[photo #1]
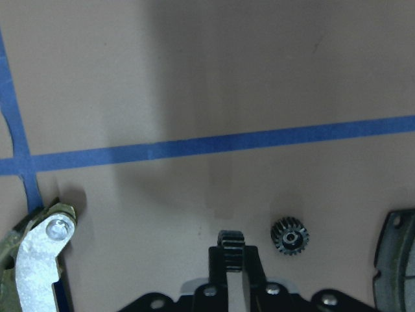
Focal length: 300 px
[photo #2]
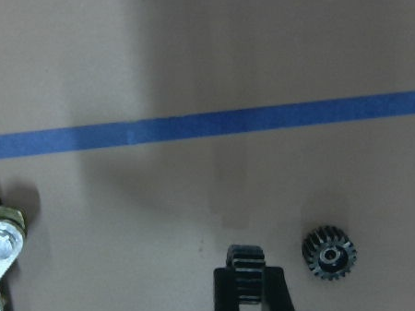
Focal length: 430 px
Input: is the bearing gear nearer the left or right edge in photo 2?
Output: right
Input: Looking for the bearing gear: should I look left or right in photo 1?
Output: right
